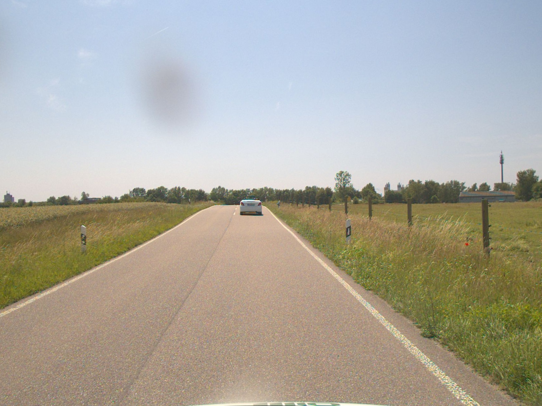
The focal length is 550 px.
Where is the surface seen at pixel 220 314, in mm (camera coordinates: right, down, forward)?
(-675, 1411, 7284)

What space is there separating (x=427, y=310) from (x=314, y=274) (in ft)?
14.4

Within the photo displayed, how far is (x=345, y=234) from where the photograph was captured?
15477mm

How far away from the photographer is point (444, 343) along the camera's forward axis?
592 cm

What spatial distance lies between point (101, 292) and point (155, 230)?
14640 millimetres

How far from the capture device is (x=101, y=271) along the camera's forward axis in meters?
12.4

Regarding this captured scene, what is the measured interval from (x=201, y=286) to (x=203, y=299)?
1.20 m

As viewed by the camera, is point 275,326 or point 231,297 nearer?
point 275,326

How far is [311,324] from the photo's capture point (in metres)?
6.66

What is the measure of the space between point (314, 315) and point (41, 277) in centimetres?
617

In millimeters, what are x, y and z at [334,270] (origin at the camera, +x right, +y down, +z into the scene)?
(1344, 1369, 11650)

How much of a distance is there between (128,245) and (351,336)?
13003mm

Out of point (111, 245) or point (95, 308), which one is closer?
point (95, 308)

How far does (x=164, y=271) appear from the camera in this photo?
38.2ft

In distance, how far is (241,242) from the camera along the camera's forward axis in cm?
1829

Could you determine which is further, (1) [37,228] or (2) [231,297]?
(1) [37,228]

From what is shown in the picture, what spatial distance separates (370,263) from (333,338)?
17.8 feet

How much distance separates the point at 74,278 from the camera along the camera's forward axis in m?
11.4

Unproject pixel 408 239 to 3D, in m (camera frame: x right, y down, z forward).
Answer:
(3.48, 0.88, 13.87)

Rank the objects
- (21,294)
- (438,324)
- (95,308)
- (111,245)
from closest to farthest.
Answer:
(438,324), (95,308), (21,294), (111,245)

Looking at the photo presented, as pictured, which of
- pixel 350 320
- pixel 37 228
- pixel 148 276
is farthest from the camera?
pixel 37 228

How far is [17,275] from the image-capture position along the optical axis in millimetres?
10088

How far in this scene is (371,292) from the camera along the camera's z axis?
9014mm
